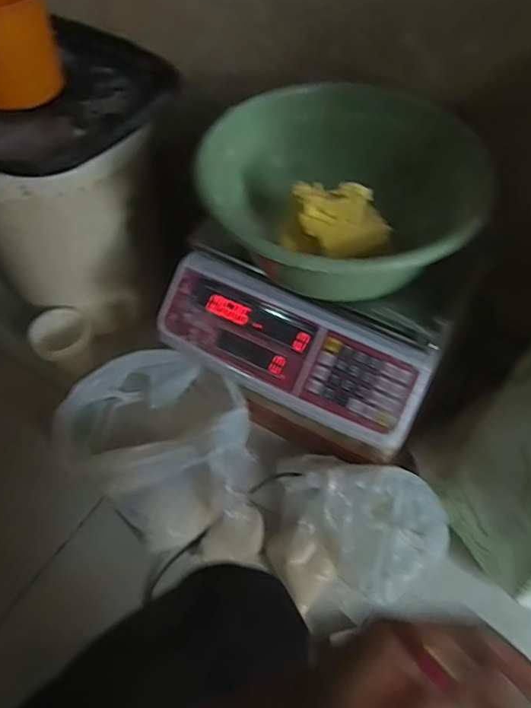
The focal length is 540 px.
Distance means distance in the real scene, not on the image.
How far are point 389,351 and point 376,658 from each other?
368 millimetres

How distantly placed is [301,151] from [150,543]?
0.534 metres

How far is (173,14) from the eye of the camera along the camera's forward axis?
2.414ft

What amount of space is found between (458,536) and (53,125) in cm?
74.0

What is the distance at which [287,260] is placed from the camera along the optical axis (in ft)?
1.605

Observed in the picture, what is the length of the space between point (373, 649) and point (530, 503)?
42.1 cm

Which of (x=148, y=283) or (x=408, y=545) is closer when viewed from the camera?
(x=408, y=545)

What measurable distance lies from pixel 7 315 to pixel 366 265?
86.0cm

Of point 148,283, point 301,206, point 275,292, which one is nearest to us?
point 301,206

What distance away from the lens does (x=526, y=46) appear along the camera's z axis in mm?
548

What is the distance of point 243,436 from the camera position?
70.6 cm

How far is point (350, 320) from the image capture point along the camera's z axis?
23.02 inches

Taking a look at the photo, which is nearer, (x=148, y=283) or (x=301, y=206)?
(x=301, y=206)

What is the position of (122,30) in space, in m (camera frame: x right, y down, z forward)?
(-0.198, -0.451, 0.769)

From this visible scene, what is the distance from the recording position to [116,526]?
0.757 m

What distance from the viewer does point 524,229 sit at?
625 mm

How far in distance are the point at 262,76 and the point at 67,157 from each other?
0.290m

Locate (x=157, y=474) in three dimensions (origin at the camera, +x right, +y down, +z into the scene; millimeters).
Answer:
(-138, 154, 703)

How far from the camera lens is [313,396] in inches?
23.33

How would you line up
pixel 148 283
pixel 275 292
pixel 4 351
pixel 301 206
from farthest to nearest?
pixel 4 351 → pixel 148 283 → pixel 275 292 → pixel 301 206

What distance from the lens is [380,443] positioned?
568mm

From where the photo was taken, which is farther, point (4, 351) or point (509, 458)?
point (4, 351)

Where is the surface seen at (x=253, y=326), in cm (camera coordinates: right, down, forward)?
(-1.3, -3.1, 62.8)
